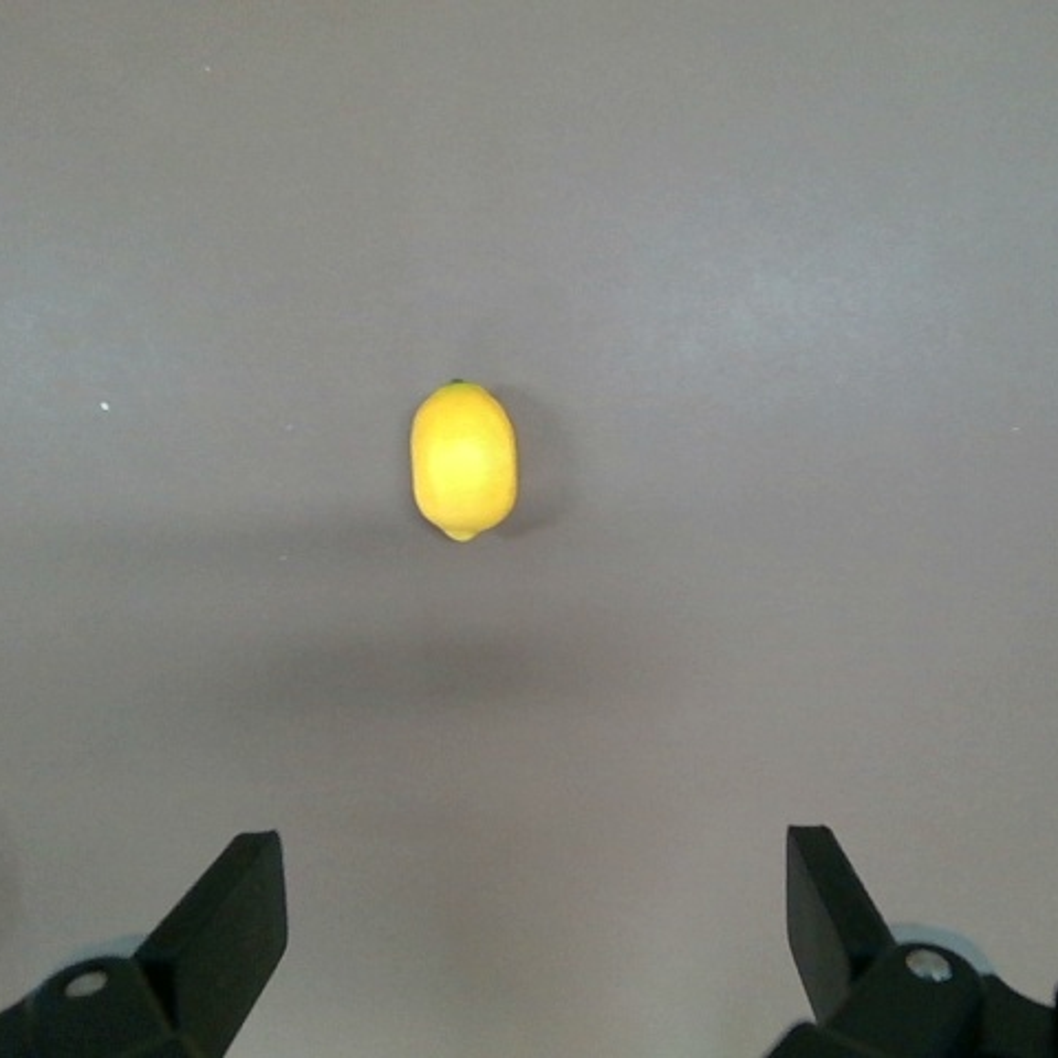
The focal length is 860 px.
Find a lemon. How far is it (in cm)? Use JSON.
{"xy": [461, 435], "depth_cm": 46.7}
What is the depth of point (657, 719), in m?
0.552
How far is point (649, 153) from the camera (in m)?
0.496
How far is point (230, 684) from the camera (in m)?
0.560
